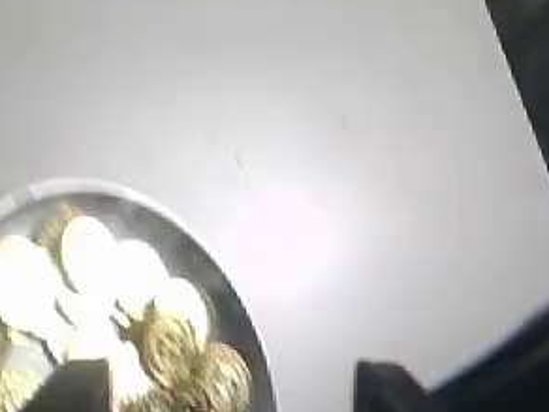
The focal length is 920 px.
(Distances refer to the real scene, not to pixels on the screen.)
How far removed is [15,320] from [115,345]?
5.3 cm

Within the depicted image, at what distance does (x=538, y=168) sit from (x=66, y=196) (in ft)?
2.067

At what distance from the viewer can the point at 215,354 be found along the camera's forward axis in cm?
42.6

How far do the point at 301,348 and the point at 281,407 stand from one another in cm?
4.1

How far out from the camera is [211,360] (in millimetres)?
422

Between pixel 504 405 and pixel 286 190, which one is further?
pixel 286 190

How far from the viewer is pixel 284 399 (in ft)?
1.550

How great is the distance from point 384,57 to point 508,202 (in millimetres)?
195

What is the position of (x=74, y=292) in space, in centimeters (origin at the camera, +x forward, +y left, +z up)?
(37.0, 8.1, -3.5)

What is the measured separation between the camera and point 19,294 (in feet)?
1.138

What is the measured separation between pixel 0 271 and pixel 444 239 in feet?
1.351

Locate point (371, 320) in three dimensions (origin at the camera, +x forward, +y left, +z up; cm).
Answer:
(56.5, -5.8, -6.9)

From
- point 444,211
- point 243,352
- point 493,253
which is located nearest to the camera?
point 243,352

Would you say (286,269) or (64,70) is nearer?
(64,70)

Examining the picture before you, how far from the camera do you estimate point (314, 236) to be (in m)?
0.544

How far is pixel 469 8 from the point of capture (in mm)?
908

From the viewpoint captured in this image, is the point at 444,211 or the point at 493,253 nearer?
the point at 444,211

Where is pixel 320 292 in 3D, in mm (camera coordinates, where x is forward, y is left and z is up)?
(529, -26, -49)

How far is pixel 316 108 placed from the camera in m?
0.596

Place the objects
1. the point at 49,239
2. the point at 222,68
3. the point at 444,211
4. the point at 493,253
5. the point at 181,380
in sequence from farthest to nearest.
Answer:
the point at 493,253 > the point at 444,211 > the point at 222,68 > the point at 181,380 > the point at 49,239

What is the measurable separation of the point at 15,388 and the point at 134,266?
0.084 metres

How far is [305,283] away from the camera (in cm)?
51.9

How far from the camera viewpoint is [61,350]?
14.18 inches
